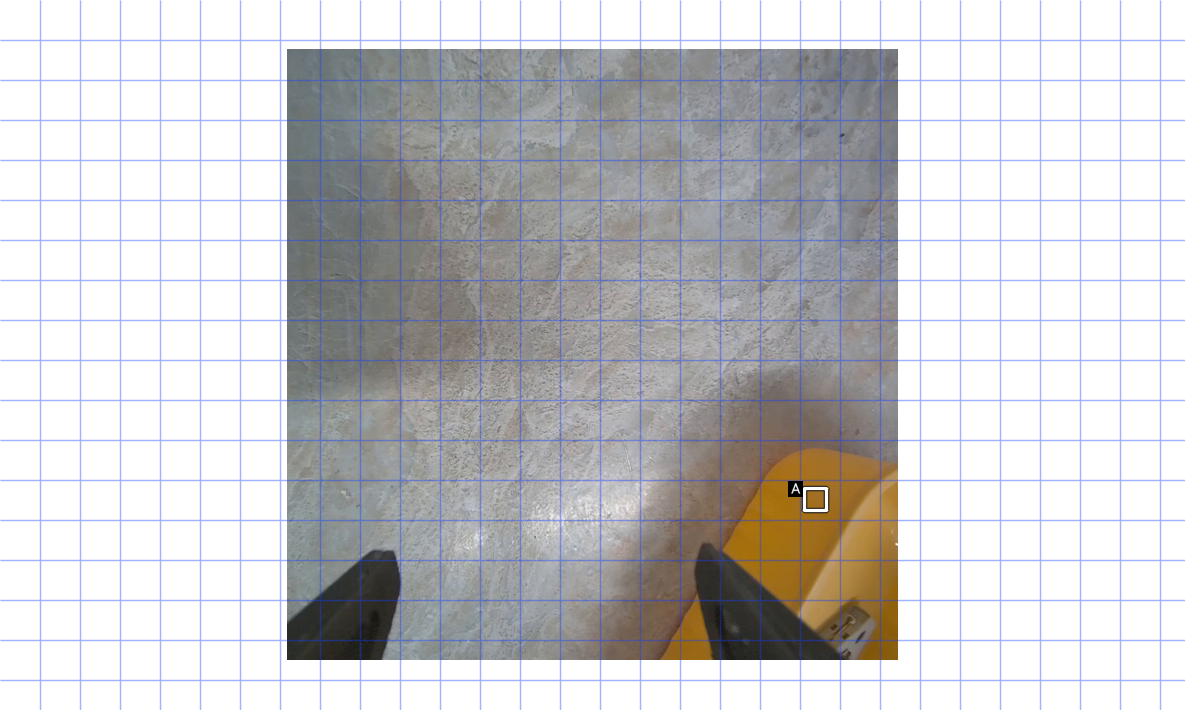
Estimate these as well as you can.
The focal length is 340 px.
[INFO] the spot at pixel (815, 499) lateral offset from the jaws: 14.1 cm to the right.
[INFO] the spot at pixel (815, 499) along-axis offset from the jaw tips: 7.0 cm.
